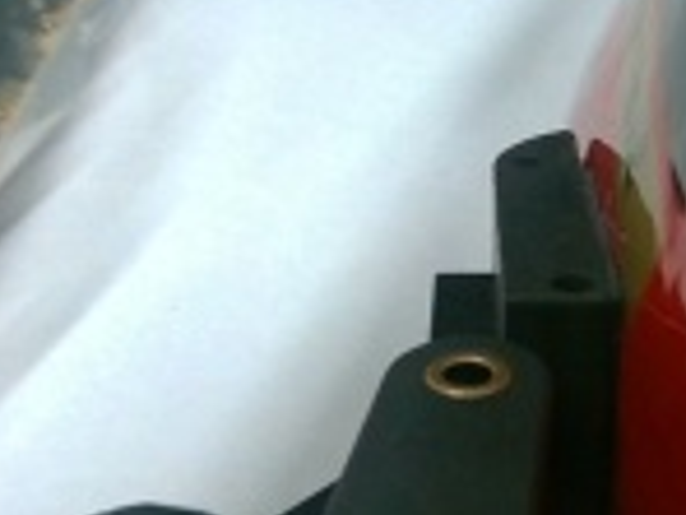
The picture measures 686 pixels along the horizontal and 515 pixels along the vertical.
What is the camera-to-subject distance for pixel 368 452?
0.069 m

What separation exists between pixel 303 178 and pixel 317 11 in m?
0.078

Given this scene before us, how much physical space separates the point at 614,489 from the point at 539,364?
1.8 cm

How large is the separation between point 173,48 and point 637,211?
0.756 ft

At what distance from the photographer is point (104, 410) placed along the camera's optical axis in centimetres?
21.0

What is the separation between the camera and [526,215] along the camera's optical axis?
101mm

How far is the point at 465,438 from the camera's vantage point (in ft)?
0.229

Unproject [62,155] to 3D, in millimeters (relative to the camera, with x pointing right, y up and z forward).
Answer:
(-68, 25, 264)

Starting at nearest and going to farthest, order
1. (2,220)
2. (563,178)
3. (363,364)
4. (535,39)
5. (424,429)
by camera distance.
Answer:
(424,429) < (563,178) < (363,364) < (2,220) < (535,39)

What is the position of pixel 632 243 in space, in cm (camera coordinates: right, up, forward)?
(2.6, 0.1, 8.7)

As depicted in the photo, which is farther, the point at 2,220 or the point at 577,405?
the point at 2,220

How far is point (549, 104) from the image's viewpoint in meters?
0.289

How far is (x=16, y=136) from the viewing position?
0.802 feet

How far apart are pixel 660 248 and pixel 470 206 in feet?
0.583

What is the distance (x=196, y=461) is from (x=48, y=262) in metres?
0.065

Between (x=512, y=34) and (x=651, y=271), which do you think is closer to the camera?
(x=651, y=271)

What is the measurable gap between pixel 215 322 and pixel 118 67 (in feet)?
0.323

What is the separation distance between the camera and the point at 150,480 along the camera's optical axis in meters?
0.199

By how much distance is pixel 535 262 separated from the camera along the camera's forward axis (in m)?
0.091

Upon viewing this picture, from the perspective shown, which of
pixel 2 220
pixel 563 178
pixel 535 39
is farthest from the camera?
pixel 535 39

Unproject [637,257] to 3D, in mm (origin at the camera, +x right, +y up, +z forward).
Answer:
(26, 0, 86)

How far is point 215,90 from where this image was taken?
286mm
